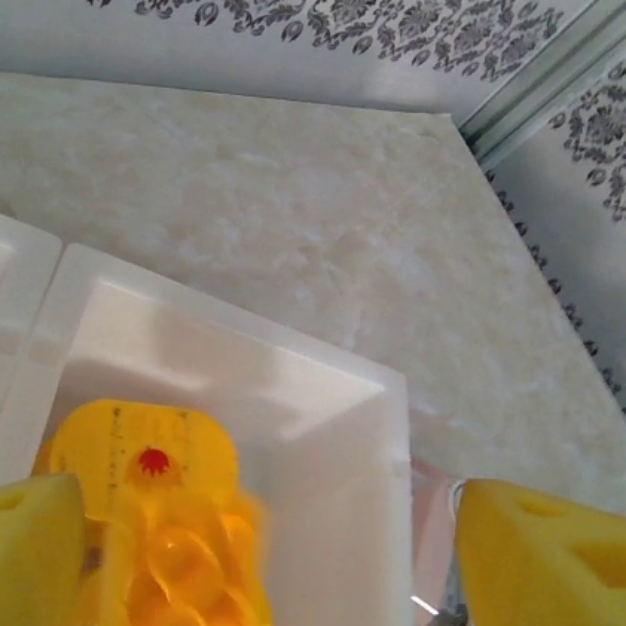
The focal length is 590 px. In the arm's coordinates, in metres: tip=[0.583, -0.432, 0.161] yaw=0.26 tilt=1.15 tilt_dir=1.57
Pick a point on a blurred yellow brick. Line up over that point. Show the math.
Blurred yellow brick: pixel (164, 527)
Spot straight below the gripper: (95, 587)
Error right in the image ≈ 0.015 m
Error up in the image ≈ 0.017 m
Image right, in the arm's axes = (cos(yaw), sin(yaw)) = (cos(0.26), sin(0.26)) = (0.966, 0.257)
Image up, in the arm's axes = (-sin(yaw), cos(yaw)) = (-0.257, 0.966)
Move = error right · image right + error up · image up = 0.015 · (0.966, 0.257) + 0.017 · (-0.257, 0.966) = (0.010, 0.020) m
Target = tip + move = (0.583, -0.432) + (0.010, 0.020) = (0.593, -0.412) m
Distance to move = √(0.010² + 0.020²) = 0.022 m
Lined up before the move (within 0.02 m)? 0.022 ≥ 0.02, so no
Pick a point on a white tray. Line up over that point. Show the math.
White tray: pixel (290, 378)
Spot straight below the gripper: (95, 587)
Error right in the image ≈ 0.046 m
Error up in the image ≈ 0.064 m
Image right, in the arm's axes = (cos(yaw), sin(yaw)) = (cos(0.26), sin(0.26)) = (0.966, 0.257)
Image up, in the arm's axes = (-sin(yaw), cos(yaw)) = (-0.257, 0.966)
Move = error right · image right + error up · image up = 0.046 · (0.966, 0.257) + 0.064 · (-0.257, 0.966) = (0.028, 0.074) m
Target = tip + move = (0.583, -0.432) + (0.028, 0.074) = (0.611, -0.358) m
Distance to move = √(0.028² + 0.074²) = 0.079 m
Lined up before the move (within 0.02 m)? 0.079 ≥ 0.02, so no
